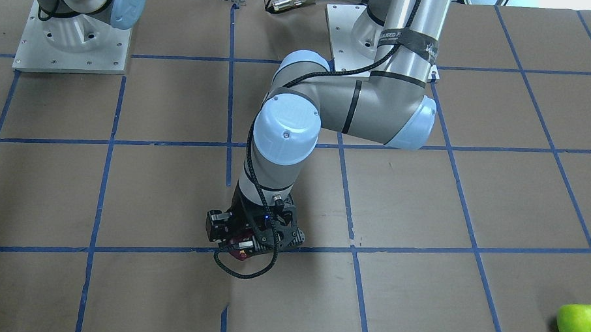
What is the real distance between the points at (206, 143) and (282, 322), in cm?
40.4
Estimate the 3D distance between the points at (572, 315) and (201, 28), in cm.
98.6
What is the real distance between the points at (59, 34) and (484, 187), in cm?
99.1
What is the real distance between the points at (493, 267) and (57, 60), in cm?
103.2
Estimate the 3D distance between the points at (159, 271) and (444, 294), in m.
0.52
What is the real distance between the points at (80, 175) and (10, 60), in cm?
37.7
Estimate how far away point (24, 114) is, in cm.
98.7
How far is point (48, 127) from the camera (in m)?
0.97
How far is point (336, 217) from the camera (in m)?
0.90
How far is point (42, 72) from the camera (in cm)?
104.2
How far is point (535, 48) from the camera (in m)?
1.16
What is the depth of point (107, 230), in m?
0.86
